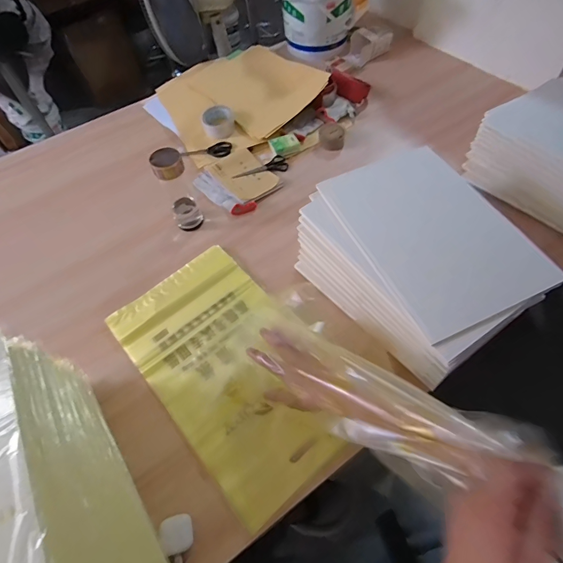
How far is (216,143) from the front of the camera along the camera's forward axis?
3.295 feet

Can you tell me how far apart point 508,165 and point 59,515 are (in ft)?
3.362

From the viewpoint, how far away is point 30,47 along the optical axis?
1.787 metres

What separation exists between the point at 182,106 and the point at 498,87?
100.1cm

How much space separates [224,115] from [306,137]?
245mm

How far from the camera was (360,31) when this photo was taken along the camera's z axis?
46.60 inches

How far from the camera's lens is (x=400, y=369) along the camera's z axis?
66.5 cm

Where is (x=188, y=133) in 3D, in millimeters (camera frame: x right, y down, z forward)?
(-268, -427, 1058)

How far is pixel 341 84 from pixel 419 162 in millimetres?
515

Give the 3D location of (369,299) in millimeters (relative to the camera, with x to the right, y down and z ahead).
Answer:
(158, 32, 635)

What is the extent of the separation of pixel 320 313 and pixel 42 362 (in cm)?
47.5

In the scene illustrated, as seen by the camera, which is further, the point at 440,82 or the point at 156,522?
the point at 440,82

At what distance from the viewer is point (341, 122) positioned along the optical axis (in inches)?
42.20

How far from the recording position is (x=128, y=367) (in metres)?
0.725

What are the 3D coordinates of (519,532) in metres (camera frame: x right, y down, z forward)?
(0.193, 0.204, 0.283)

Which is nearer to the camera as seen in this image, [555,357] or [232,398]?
[232,398]

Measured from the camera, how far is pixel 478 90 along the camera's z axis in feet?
3.902

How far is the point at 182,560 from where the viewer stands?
53.6 cm

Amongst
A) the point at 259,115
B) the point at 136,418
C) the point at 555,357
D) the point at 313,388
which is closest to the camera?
the point at 313,388

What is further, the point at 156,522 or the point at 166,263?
the point at 166,263

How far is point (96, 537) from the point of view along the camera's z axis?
1.365ft

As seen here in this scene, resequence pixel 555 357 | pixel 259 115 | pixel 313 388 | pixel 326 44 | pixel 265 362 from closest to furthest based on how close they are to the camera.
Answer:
pixel 313 388 < pixel 265 362 < pixel 259 115 < pixel 326 44 < pixel 555 357

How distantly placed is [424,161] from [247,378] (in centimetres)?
54.6
